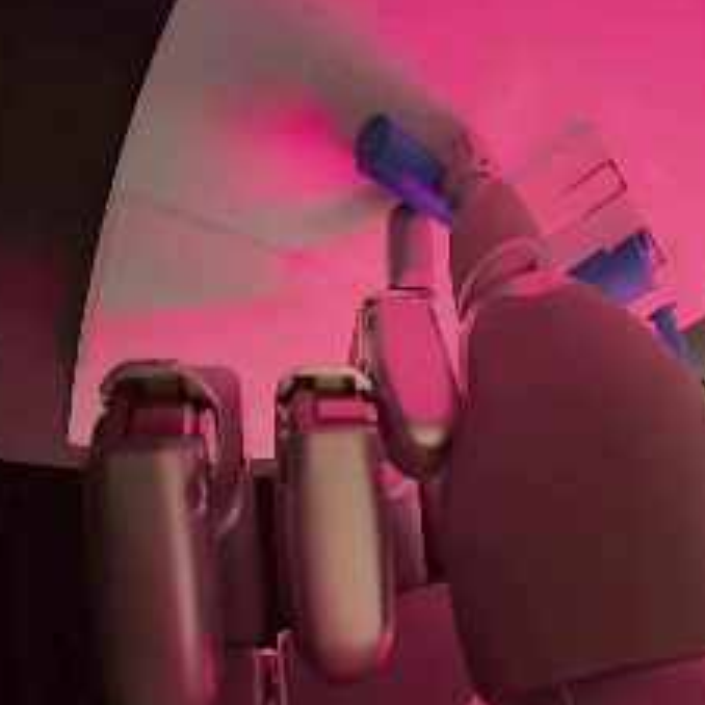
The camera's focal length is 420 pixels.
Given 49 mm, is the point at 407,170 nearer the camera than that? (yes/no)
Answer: No
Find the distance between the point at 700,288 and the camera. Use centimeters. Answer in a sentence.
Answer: The depth of the point at 700,288 is 21.8 cm.
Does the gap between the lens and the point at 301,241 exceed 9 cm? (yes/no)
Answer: Yes
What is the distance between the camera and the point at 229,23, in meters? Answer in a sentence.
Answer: The point at 229,23 lies at roughly 0.086 m from the camera.
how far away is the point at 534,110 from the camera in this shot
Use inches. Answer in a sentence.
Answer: In this image, the depth of the point at 534,110 is roughly 4.3 in.
